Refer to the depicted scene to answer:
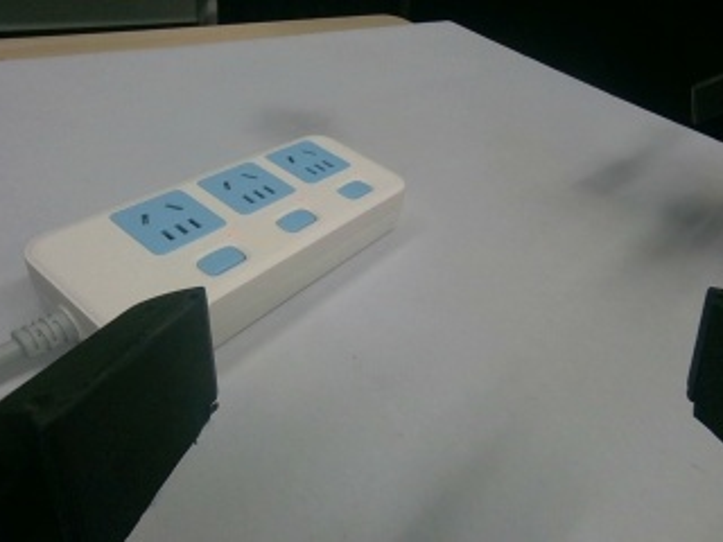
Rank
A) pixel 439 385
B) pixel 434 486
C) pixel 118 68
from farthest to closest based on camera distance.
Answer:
pixel 118 68
pixel 439 385
pixel 434 486

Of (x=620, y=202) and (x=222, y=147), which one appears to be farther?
(x=620, y=202)

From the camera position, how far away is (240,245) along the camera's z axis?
0.680 ft

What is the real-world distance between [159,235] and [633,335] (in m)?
0.230

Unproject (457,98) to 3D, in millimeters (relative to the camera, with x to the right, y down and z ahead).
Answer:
(91, -162, 452)

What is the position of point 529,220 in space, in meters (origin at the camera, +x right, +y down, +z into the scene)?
(0.110, -0.033, 0.310)

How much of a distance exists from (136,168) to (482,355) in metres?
0.216

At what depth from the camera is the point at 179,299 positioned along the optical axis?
0.273ft

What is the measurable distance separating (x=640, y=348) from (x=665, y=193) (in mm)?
203

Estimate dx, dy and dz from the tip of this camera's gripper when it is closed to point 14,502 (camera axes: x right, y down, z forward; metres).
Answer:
(-0.058, 0.019, -0.055)

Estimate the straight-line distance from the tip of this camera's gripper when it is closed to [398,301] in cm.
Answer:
12.4

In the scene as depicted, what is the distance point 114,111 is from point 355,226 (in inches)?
7.83

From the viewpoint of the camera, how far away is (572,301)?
0.254 m

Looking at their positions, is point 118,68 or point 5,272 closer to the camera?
point 5,272

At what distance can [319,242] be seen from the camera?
221mm

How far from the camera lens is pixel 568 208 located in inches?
13.00

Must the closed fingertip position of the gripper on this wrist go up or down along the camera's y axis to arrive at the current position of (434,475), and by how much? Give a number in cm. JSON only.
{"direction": "down", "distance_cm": 6.6}

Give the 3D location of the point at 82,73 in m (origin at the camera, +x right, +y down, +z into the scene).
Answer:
(-0.198, -0.141, 0.365)

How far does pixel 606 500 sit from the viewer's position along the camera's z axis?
0.563 feet

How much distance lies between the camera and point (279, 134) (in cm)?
34.3

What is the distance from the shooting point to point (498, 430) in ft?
0.617

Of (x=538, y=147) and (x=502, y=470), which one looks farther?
(x=538, y=147)

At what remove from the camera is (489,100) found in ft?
1.523

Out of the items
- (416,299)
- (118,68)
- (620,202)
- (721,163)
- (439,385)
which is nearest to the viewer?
(439,385)

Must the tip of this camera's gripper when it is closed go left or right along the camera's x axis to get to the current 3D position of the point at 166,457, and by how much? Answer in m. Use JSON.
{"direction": "left", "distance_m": 0.050}

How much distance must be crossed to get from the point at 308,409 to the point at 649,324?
0.188m

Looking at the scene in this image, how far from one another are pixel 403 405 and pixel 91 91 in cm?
30.6
